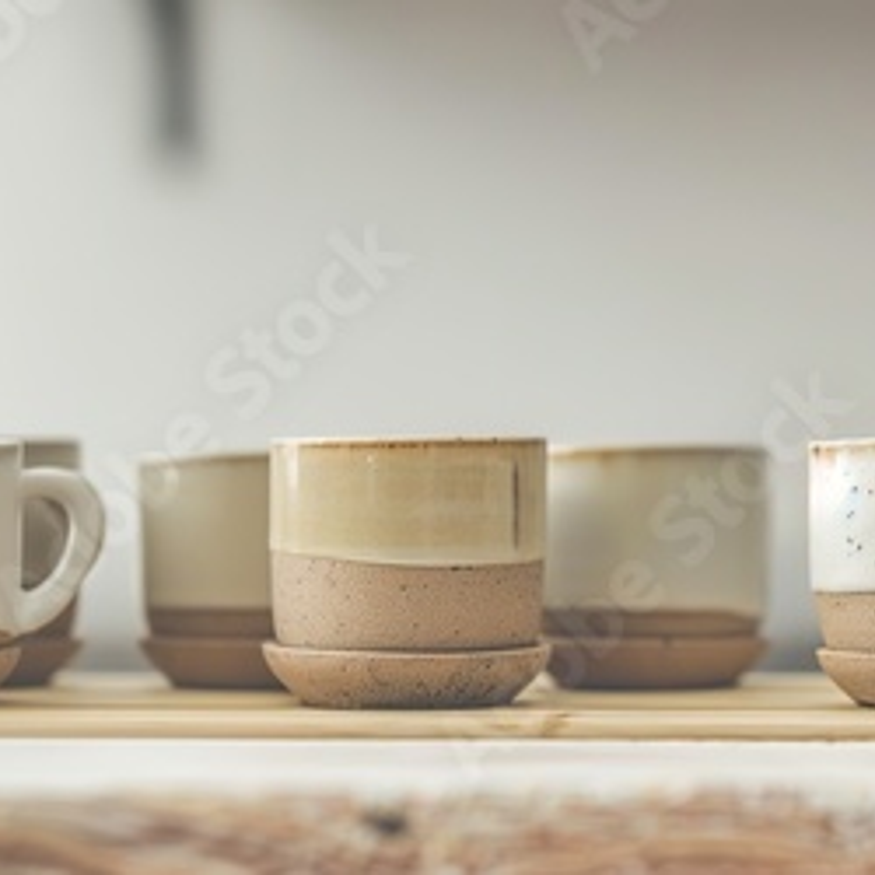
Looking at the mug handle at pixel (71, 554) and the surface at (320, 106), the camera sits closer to the mug handle at pixel (71, 554).
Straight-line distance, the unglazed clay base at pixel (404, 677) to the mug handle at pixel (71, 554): 12.6 cm.
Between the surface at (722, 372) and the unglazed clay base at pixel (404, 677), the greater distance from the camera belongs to the surface at (722, 372).
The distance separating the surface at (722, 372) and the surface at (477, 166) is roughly 12.4 cm.
